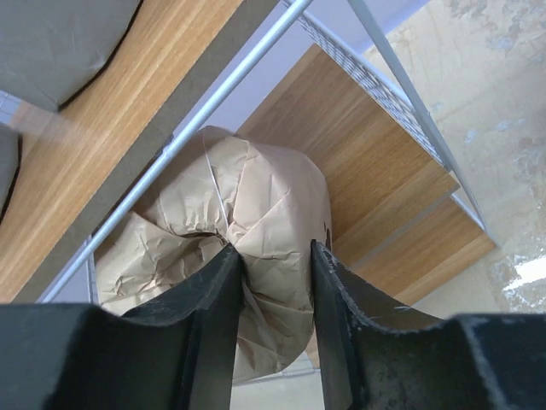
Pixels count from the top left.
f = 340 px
relative depth the shelf seen at column 375, row 162 wrt the held beige roll seen at column 273, row 196: 11cm
the surface at column 374, row 260 compared to the surface at column 440, row 339, nearer: the surface at column 440, row 339
the surface at column 493, row 44 distance from viewpoint: 45cm
camera distance the surface at column 438, row 284 minus the surface at column 230, row 272: 30cm
closer one (the surface at column 21, row 237, the surface at column 202, row 212): the surface at column 202, row 212
the held beige roll seen at column 273, row 196–the shelf seen at column 375, row 162 distance: 13cm
